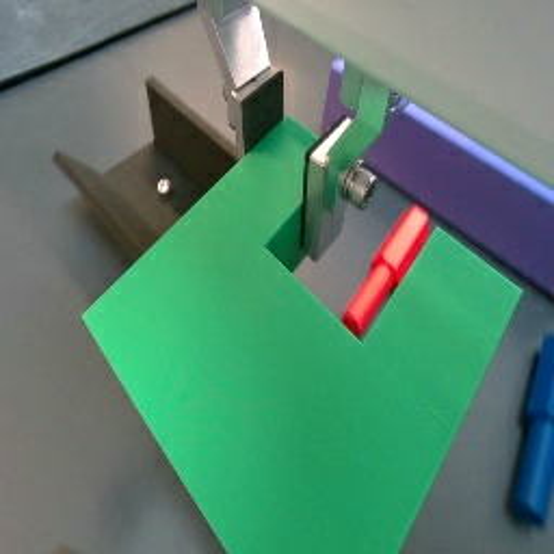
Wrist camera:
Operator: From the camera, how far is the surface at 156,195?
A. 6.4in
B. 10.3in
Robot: B. 10.3in
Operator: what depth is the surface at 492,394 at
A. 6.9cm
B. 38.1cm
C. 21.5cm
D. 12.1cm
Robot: C. 21.5cm
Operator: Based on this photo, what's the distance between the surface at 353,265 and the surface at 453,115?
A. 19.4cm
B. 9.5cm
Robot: A. 19.4cm
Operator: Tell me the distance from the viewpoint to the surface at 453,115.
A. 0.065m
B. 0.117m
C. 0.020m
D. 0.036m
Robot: A. 0.065m
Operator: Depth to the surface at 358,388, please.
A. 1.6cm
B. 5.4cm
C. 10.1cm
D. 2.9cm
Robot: C. 10.1cm
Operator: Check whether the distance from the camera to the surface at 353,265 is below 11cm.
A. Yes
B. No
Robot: B. No
